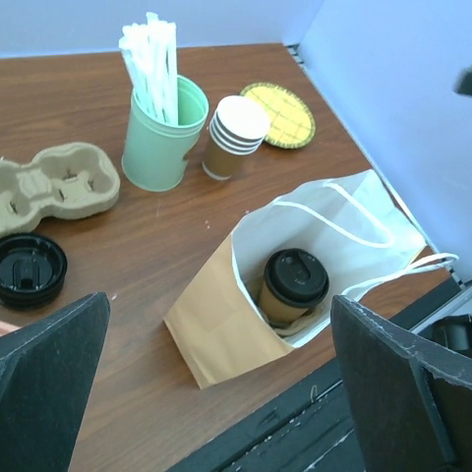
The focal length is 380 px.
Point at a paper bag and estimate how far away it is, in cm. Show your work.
Pixel: (345, 220)
Edge pixels: (173, 337), (399, 210)
Apparent size = √((399 − 173)² + (337 − 210)²) = 259 px
Real size ≈ 32.7 cm
Depth = focal length × real size ÷ apparent size = 380 × 32.7 ÷ 259 = 48.0 cm
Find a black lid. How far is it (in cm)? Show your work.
Pixel: (24, 263)
Edge pixels: (25, 233), (25, 309)
Apparent size = 309 − 233 = 76 px
Real size ≈ 9.3 cm
Depth = focal length × real size ÷ apparent size = 380 × 9.3 ÷ 76 = 46.5 cm
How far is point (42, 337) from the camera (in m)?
0.099
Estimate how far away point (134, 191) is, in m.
0.626
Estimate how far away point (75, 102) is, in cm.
66.5
